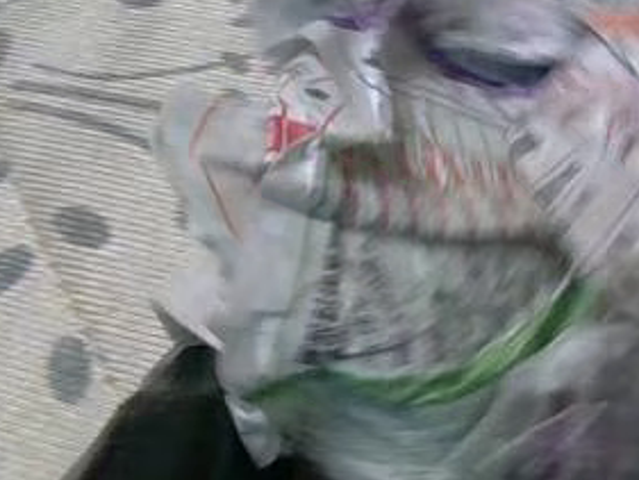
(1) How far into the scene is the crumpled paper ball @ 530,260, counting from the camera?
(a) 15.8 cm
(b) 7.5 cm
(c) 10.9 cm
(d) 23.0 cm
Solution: b
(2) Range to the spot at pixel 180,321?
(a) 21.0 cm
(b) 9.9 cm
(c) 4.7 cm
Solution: b
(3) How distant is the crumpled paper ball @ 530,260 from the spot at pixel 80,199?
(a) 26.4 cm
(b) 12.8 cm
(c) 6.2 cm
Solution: c
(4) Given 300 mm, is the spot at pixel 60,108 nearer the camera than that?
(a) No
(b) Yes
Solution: b
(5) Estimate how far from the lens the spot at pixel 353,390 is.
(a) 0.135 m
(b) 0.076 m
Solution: b
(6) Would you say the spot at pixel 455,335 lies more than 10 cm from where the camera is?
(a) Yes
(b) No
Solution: b
